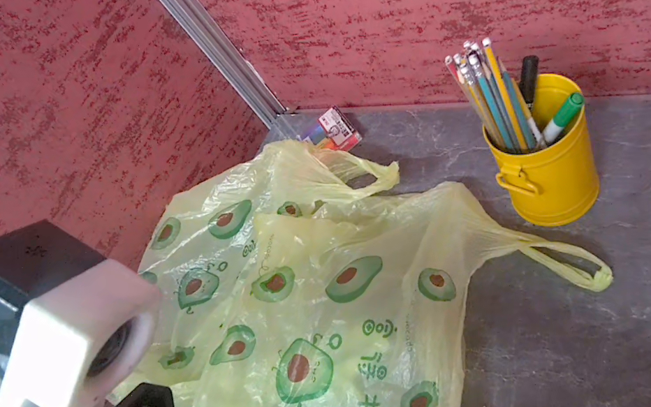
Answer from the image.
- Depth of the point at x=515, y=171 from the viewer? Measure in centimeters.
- 41.6 cm
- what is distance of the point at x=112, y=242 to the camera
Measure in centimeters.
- 72.2 cm
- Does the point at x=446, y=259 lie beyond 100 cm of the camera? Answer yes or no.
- no
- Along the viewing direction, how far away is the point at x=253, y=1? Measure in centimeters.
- 70.1 cm
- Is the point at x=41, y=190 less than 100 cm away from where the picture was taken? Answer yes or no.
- yes
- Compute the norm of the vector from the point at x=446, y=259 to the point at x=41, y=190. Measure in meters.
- 0.524 m
